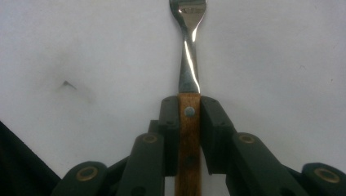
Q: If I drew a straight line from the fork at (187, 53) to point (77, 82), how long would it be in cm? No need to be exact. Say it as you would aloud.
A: Seven centimetres
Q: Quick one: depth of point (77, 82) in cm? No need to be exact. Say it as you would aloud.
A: Twelve centimetres
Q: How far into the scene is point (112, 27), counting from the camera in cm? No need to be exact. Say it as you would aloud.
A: Twelve centimetres
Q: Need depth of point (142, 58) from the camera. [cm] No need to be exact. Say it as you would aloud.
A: Twelve centimetres
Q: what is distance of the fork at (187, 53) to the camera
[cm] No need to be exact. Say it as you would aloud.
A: Eleven centimetres
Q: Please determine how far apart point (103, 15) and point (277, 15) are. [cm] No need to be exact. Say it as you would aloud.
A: Eleven centimetres
